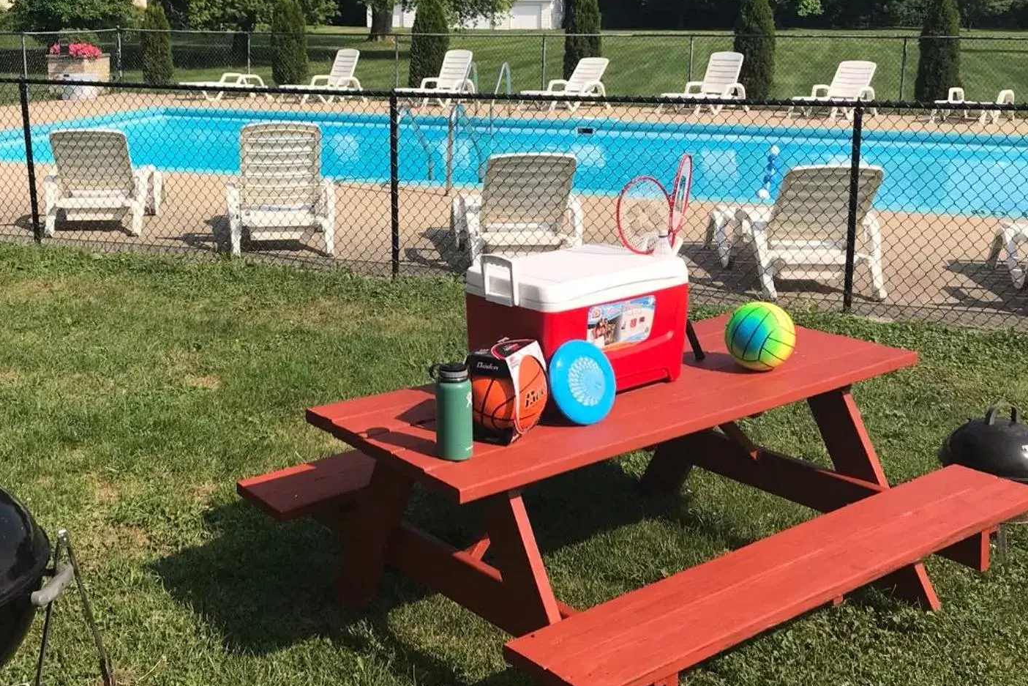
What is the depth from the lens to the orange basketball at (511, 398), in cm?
294.7
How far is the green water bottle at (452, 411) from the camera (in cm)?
287.7
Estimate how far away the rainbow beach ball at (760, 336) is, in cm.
357.6
